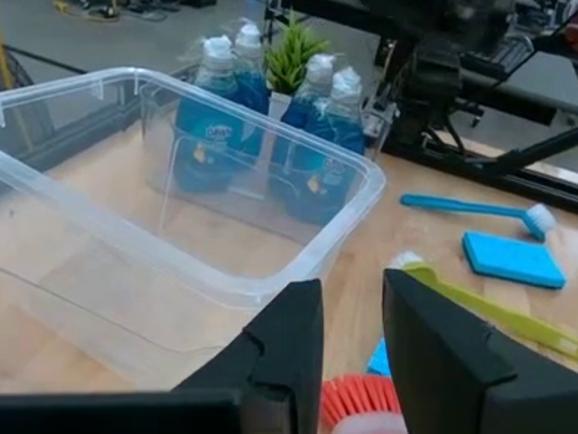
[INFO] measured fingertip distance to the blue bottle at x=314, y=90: 0.414m
